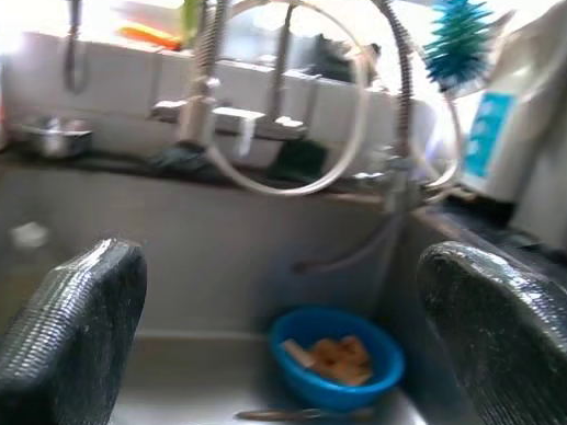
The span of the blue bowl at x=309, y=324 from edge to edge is 15.9 centimeters.
